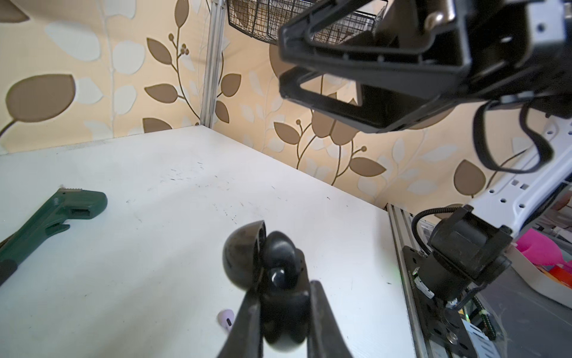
farther target (point [236, 126], point [447, 65]) ... Point [236, 126].
camera distance point [219, 154] minus point [483, 278] ... 30.4 centimeters.
distance camera to point [124, 264] ... 24.9 centimeters.
